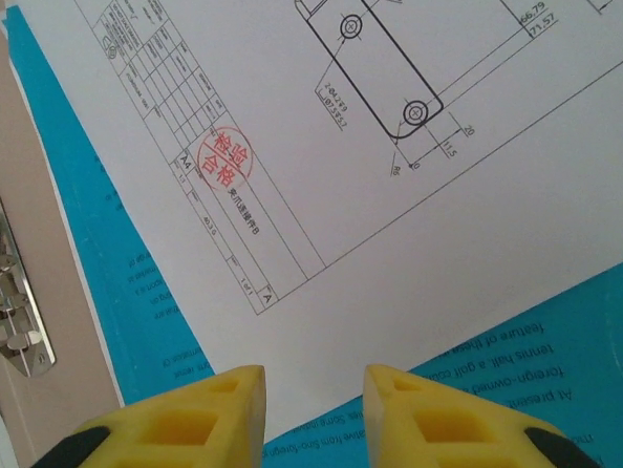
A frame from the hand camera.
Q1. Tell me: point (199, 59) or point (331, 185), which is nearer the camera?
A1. point (331, 185)

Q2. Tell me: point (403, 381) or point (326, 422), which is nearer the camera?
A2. point (403, 381)

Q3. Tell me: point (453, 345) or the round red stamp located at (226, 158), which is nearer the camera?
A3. point (453, 345)

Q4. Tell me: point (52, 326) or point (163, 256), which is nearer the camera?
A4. point (163, 256)

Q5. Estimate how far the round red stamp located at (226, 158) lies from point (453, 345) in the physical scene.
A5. 10.3 cm

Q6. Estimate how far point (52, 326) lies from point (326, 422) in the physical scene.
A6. 15.7 cm

